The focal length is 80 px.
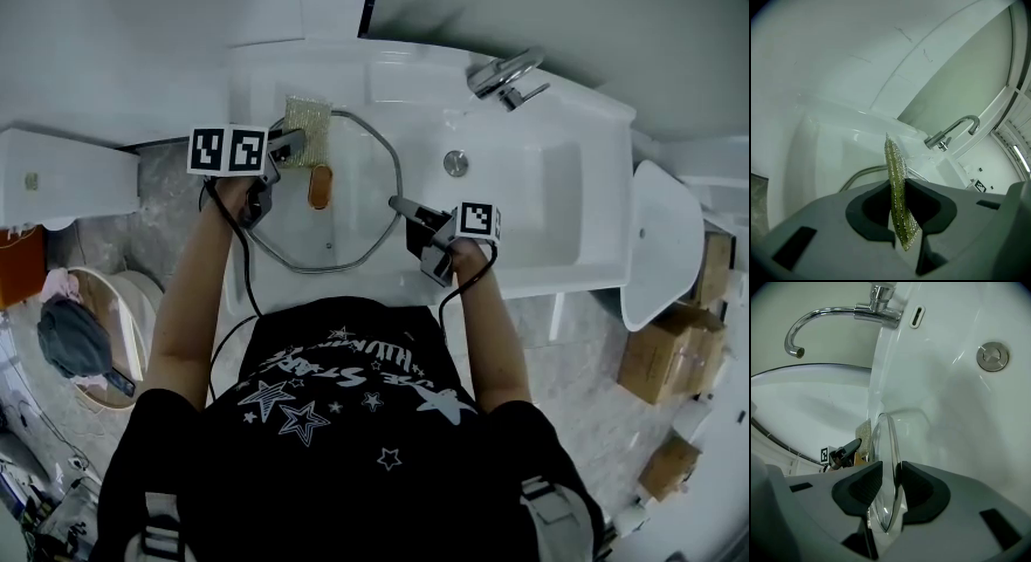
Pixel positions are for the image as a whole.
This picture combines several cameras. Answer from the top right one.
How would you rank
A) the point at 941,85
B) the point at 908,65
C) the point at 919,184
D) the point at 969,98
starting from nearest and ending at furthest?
the point at 919,184, the point at 908,65, the point at 941,85, the point at 969,98

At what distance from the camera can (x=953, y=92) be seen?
43.2cm

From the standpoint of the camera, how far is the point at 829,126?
0.157m

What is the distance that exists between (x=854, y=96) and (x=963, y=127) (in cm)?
163.3

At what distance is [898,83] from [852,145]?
0.594 ft

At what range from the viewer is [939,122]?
657 millimetres

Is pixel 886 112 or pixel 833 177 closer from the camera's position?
pixel 833 177

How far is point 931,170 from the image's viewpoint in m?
0.540

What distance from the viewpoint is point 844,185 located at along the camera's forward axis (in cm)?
10.5

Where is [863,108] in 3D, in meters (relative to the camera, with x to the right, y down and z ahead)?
(-0.069, -0.080, 0.195)

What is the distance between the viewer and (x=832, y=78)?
125 millimetres

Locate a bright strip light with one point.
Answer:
(1022, 155)

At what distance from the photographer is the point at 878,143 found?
22.5cm

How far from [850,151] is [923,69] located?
0.851 ft

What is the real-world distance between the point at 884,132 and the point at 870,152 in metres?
0.087

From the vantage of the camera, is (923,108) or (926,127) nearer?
(923,108)

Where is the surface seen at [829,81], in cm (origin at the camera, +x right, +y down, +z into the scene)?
(-12.5, -11.7, 12.7)

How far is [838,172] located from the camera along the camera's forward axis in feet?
0.381
